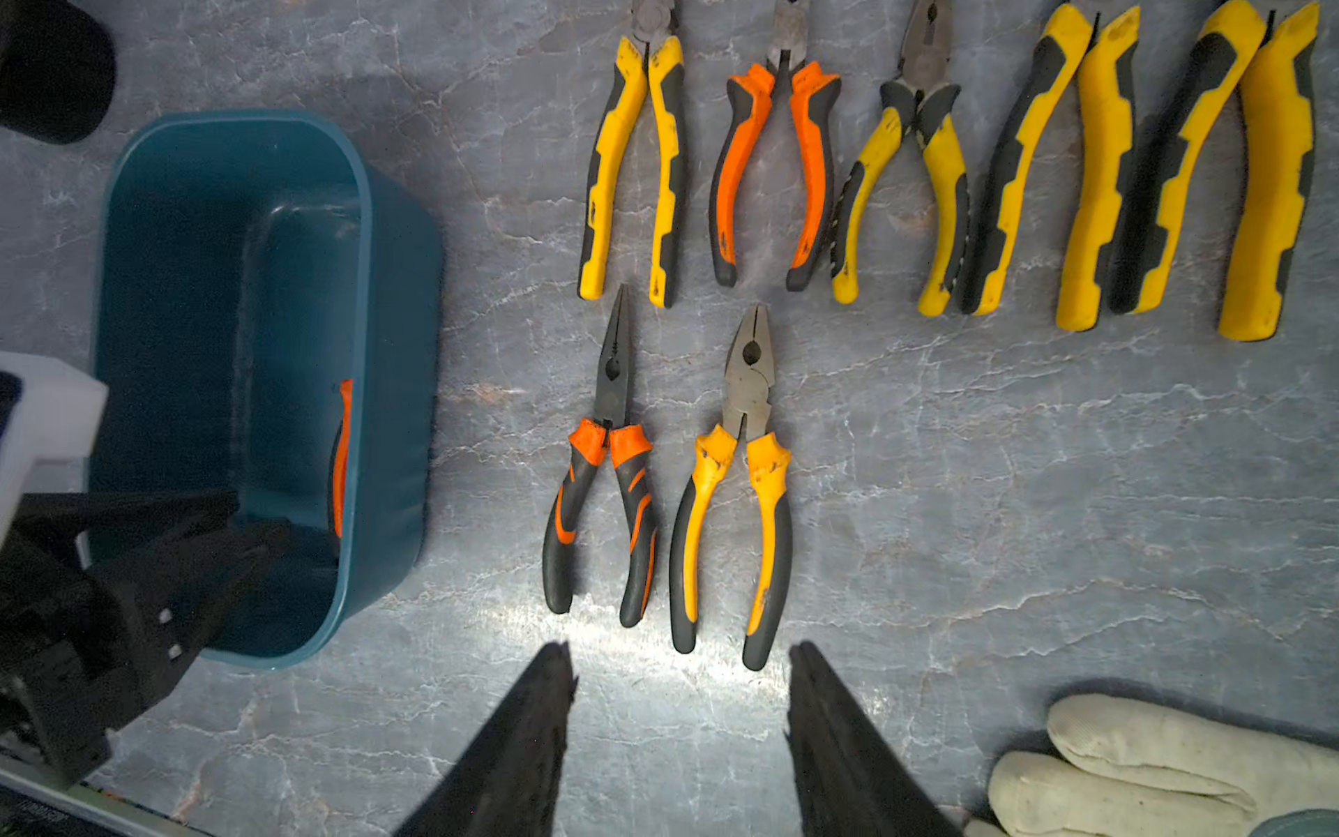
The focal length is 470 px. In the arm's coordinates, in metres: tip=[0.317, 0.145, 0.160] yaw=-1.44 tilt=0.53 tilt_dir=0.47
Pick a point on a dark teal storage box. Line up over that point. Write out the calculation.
Dark teal storage box: at (392, 305)
Spot straight below the gripper: (731, 521)
Offset right in the image: about -0.161 m
Offset up in the image: about 0.100 m
Image right, in the arm's axes = (cos(yaw), sin(yaw)) = (cos(-1.44), sin(-1.44)) = (0.130, -0.991)
Image up, in the arm's axes = (-sin(yaw), cos(yaw)) = (0.991, 0.130)
Move = offset right * image right + offset up * image up = -0.161 * (0.130, -0.991) + 0.100 * (0.991, 0.130) = (0.078, 0.173) m
New position = tip + move = (0.317, 0.145) + (0.078, 0.173) = (0.395, 0.318) m
Distance to move = sqrt(0.078^2 + 0.173^2) = 0.190 m
Lined up before the move (within 0.02 m)? 0.190 >= 0.02, so no
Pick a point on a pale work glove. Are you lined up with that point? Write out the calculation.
Pale work glove: at (1159, 768)
Spot straight below the gripper: (731, 521)
Offset right in the image: about 0.183 m
Offset up in the image: about -0.090 m
Image right, in the arm's axes = (cos(yaw), sin(yaw)) = (cos(-1.44), sin(-1.44)) = (0.130, -0.991)
Image up, in the arm's axes = (-sin(yaw), cos(yaw)) = (0.991, 0.130)
Move = offset right * image right + offset up * image up = 0.183 * (0.130, -0.991) + (-0.090) * (0.991, 0.130) = (-0.065, -0.193) m
New position = tip + move = (0.317, 0.145) + (-0.065, -0.193) = (0.252, -0.048) m
Distance to move = sqrt((-0.065)^2 + (-0.193)^2) = 0.204 m
Lined up (within 0.02 m)? 0.204 >= 0.02, so no
